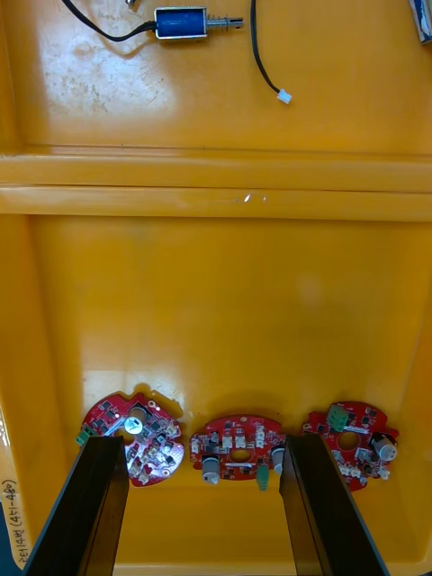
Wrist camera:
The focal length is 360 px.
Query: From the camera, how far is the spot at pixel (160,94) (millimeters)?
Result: 226
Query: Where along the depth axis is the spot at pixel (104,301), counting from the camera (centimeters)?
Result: 27.2
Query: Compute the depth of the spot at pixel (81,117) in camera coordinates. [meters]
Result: 0.230
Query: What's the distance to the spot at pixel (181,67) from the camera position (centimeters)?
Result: 22.1
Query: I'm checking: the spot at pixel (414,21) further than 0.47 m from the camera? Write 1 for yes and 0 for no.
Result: 0
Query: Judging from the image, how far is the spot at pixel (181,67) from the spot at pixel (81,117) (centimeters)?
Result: 7.2
